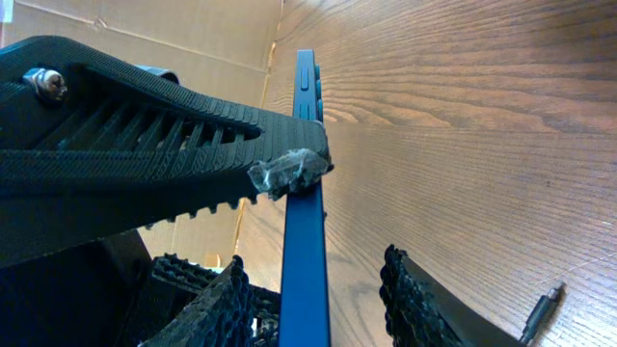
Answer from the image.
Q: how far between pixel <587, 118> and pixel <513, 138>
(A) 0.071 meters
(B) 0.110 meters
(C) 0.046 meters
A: C
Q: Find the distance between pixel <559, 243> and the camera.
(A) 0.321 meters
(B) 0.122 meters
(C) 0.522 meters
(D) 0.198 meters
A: D
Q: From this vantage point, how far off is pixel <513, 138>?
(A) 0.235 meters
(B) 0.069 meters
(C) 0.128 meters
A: A
